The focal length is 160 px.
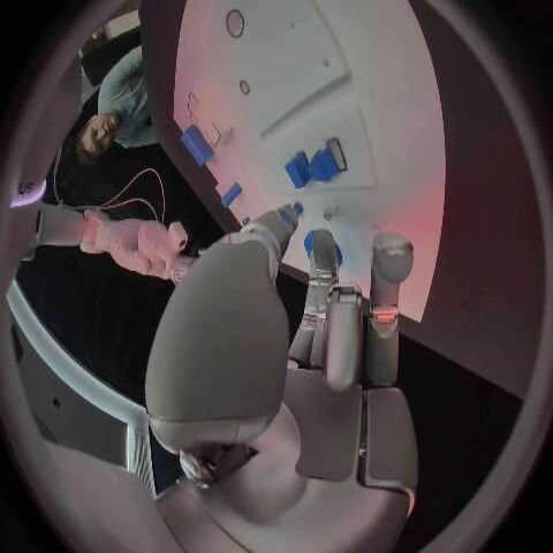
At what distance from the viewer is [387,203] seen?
11.1 cm

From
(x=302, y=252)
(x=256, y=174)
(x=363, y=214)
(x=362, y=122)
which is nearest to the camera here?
(x=362, y=122)

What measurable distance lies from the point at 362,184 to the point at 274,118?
9.1 cm

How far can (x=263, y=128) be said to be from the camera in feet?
0.43

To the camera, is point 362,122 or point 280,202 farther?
point 280,202

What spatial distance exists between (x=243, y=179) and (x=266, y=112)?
4.64 inches

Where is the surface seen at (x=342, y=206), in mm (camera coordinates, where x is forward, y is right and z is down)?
(150, 65, -59)

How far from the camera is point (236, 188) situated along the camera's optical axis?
0.751ft

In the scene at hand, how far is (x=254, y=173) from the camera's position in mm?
198

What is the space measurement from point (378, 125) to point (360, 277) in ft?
0.56

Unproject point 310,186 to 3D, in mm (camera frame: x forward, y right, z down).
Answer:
(151, 32, -76)

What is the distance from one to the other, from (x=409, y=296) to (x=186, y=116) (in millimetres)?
412

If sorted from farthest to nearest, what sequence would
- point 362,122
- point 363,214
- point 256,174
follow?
point 256,174 > point 363,214 > point 362,122

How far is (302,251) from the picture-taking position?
281 mm

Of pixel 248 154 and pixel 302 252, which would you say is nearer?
pixel 248 154

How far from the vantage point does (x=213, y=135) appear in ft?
0.53

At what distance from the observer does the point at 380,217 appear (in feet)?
0.41

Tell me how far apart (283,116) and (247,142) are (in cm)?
7.8

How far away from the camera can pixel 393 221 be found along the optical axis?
0.387 ft

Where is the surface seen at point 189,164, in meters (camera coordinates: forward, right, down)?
(0.327, -0.232, -0.234)

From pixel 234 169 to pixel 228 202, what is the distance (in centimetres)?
4.3

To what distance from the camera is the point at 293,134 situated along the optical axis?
0.397 ft
